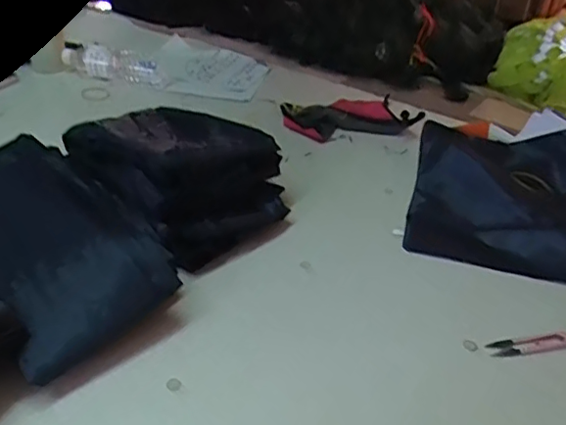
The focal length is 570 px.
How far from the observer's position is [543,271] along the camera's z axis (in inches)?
29.95

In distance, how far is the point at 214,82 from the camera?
1227mm

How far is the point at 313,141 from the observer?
1.035 metres

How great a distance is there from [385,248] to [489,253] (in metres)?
0.140

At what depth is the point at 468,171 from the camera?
910 mm

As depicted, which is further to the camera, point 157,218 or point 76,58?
point 76,58

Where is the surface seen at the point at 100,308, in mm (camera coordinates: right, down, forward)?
(-184, 97, 579)

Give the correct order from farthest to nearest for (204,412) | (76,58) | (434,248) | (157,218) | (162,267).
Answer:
1. (76,58)
2. (434,248)
3. (157,218)
4. (162,267)
5. (204,412)

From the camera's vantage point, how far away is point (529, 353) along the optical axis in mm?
647

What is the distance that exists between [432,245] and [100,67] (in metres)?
0.774

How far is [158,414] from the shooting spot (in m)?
0.550

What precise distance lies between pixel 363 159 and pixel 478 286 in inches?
13.42

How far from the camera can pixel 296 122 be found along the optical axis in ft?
3.551

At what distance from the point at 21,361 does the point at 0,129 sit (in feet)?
1.959

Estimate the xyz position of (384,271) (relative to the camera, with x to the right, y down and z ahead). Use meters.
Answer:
(0.136, 0.079, 0.771)

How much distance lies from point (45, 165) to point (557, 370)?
0.654m

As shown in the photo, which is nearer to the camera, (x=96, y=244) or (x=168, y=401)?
(x=168, y=401)

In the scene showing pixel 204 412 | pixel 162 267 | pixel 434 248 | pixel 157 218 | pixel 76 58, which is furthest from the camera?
pixel 76 58

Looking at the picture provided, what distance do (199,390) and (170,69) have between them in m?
0.905

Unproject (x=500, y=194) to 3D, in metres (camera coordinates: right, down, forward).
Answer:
(0.330, -0.027, 0.870)

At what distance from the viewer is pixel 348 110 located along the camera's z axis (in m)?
1.126

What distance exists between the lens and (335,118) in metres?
1.057

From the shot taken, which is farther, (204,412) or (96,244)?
(96,244)
